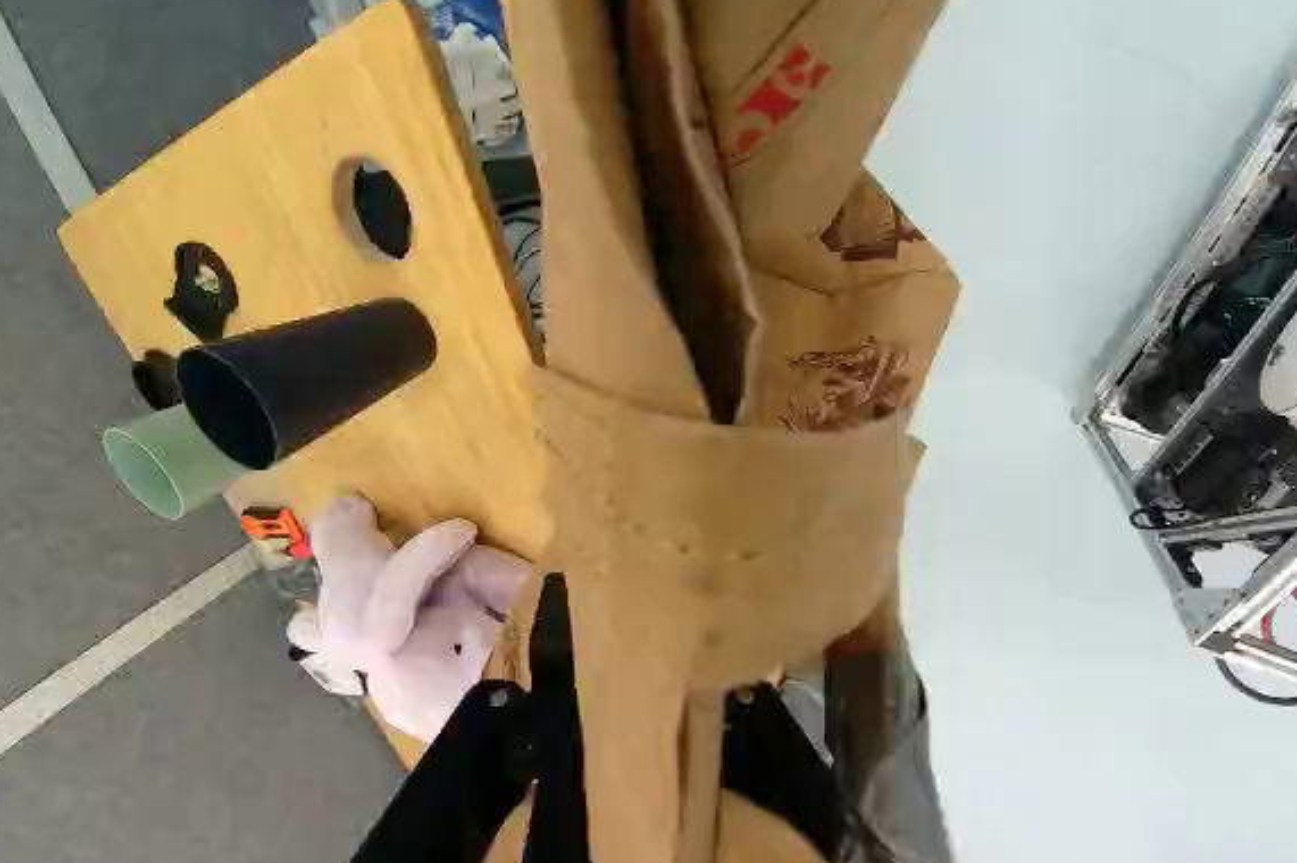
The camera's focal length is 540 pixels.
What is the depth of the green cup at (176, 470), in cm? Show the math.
Real size ~ 8.4 cm
Endpoints: (130, 422), (205, 500)
Apparent size = sqrt((205 - 130)**2 + (500 - 422)**2) = 108 px
Depth = focal length * real size / apparent size = 540 * 8.4 / 108 = 42.0 cm
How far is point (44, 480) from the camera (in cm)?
64.6
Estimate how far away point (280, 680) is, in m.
0.858
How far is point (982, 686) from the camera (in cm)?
124.4
